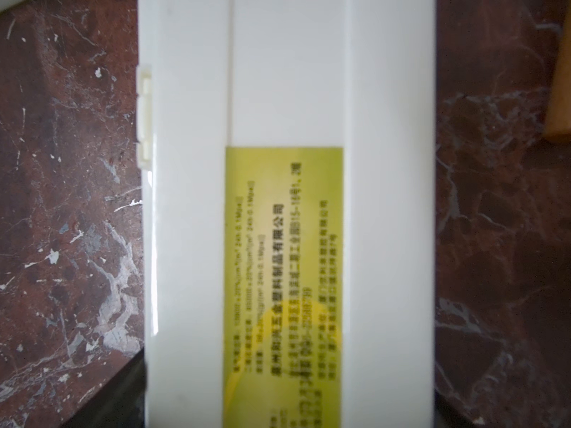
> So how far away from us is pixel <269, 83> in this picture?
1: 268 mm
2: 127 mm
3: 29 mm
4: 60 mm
4
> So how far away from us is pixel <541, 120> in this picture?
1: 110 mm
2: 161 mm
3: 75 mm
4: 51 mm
2
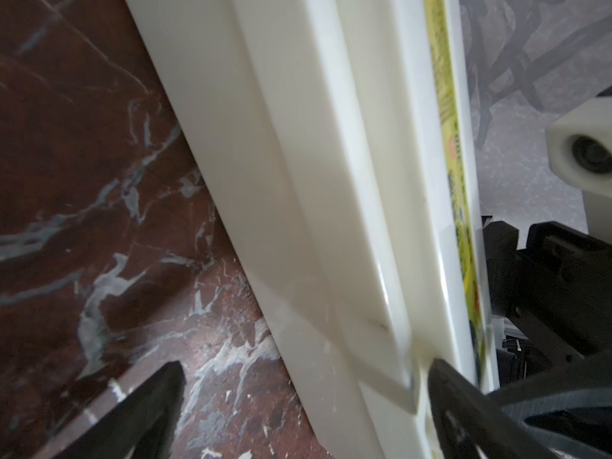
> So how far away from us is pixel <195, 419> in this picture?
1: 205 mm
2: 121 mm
2
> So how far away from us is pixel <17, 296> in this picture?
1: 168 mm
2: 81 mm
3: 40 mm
2
